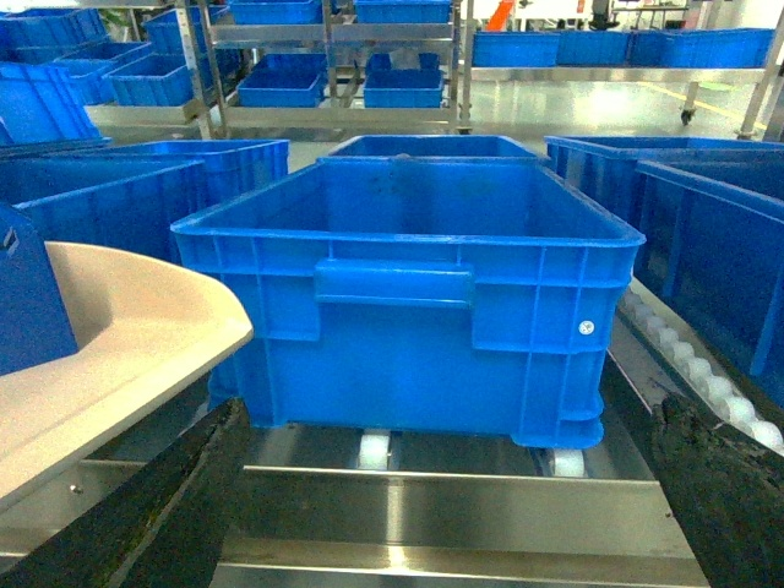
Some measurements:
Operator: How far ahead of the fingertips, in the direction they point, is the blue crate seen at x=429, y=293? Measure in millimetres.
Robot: About 188mm.
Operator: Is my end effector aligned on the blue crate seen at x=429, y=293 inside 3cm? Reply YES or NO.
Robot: NO.
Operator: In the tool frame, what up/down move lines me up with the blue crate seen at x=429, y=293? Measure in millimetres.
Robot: Down: 76mm.
